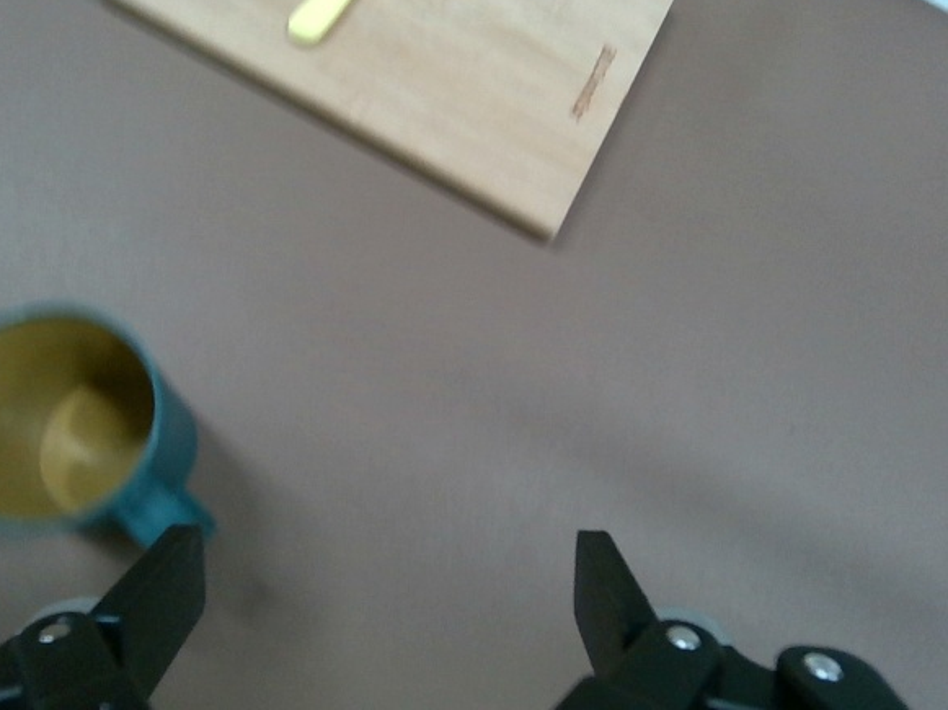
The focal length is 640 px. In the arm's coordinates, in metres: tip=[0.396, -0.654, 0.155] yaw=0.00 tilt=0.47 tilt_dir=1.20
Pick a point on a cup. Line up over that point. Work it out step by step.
Cup: at (51, 425)
Spot straight below the gripper: (354, 560)
Offset right in the picture: about -0.153 m
Offset up in the picture: about 0.065 m
Picture right, in the arm's axes = (cos(yaw), sin(yaw)) = (cos(0.00), sin(0.00)) = (1.000, 0.000)
Picture up, in the arm's axes = (-sin(yaw), cos(yaw)) = (0.000, 1.000)
Move = offset right * picture right + offset up * picture up = -0.153 * (1.000, 0.000) + 0.065 * (0.000, 1.000) = (-0.153, 0.065) m
Target = tip + move = (0.396, -0.654) + (-0.153, 0.065) = (0.243, -0.589) m
Length of the move = sqrt((-0.153)^2 + 0.065^2) = 0.166 m
Lined up already (within 0.02 m)? 0.166 >= 0.02, so no
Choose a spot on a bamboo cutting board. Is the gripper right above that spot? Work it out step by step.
Bamboo cutting board: at (485, 69)
Spot straight below the gripper: (354, 560)
Offset right in the picture: about 0.076 m
Offset up in the picture: about 0.302 m
Picture right, in the arm's axes = (cos(yaw), sin(yaw)) = (cos(0.00), sin(0.00)) = (1.000, 0.000)
Picture up, in the arm's axes = (-sin(yaw), cos(yaw)) = (0.000, 1.000)
Move = offset right * picture right + offset up * picture up = 0.076 * (1.000, 0.000) + 0.302 * (0.000, 1.000) = (0.076, 0.302) m
Target = tip + move = (0.396, -0.654) + (0.076, 0.302) = (0.472, -0.352) m
Length of the move = sqrt(0.076^2 + 0.302^2) = 0.311 m
Lined up (within 0.02 m)? 0.311 >= 0.02, so no
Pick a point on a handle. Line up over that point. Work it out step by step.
Handle: at (318, 12)
Spot straight below the gripper: (354, 560)
Offset right in the picture: about -0.033 m
Offset up in the picture: about 0.327 m
Picture right, in the arm's axes = (cos(yaw), sin(yaw)) = (cos(0.00), sin(0.00)) = (1.000, 0.000)
Picture up, in the arm's axes = (-sin(yaw), cos(yaw)) = (0.000, 1.000)
Move = offset right * picture right + offset up * picture up = -0.033 * (1.000, 0.000) + 0.327 * (0.000, 1.000) = (-0.033, 0.327) m
Target = tip + move = (0.396, -0.654) + (-0.033, 0.327) = (0.363, -0.327) m
Length of the move = sqrt((-0.033)^2 + 0.327^2) = 0.329 m
Lined up already (within 0.02 m)? 0.329 >= 0.02, so no
